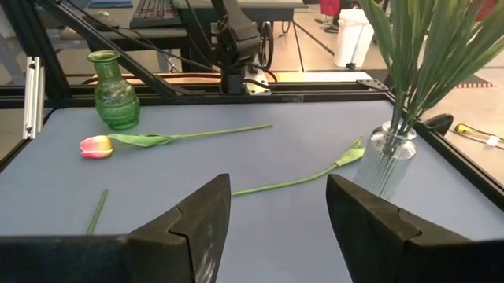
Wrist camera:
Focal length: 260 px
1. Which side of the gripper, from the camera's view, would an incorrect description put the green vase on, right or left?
right
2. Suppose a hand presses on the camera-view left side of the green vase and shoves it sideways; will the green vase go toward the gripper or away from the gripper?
toward the gripper
